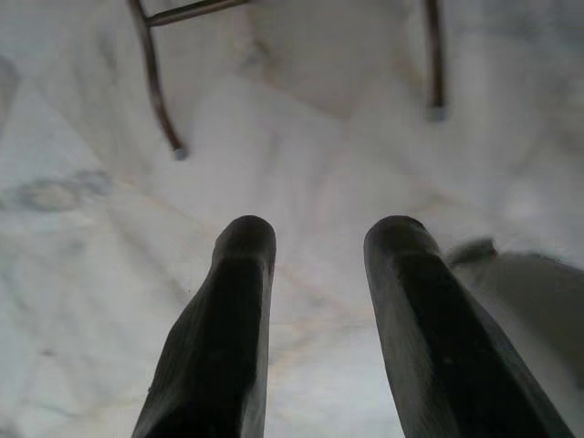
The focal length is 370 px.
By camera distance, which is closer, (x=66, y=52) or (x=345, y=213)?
(x=345, y=213)

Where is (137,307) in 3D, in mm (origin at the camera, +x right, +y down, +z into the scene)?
(-308, 175, 729)

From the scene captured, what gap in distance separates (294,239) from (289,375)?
234mm

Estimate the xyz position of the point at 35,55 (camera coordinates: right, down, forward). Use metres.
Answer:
(-0.552, -0.345, 0.794)

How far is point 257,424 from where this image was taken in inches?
2.41

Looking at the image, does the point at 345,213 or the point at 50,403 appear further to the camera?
the point at 50,403

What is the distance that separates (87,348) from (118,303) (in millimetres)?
126

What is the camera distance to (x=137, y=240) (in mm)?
722

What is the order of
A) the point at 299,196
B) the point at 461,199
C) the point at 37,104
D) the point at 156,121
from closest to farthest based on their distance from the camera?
the point at 461,199
the point at 299,196
the point at 156,121
the point at 37,104

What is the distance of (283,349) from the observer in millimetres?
640

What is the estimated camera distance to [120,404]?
75.0 centimetres

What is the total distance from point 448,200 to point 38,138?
81.6 cm

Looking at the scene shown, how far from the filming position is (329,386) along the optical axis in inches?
24.48

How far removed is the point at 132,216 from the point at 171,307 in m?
0.191

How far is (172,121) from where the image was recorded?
2.296 ft

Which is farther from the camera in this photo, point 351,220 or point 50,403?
point 50,403

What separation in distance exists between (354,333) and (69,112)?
2.330ft

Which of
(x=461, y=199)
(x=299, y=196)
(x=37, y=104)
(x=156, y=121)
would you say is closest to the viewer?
(x=461, y=199)

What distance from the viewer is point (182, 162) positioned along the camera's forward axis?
0.689 metres

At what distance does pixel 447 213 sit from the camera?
564 millimetres

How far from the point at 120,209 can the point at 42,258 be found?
0.226 metres

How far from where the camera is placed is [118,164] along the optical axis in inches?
28.86

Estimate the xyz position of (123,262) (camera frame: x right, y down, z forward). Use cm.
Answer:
(-33.6, 8.8, 73.3)
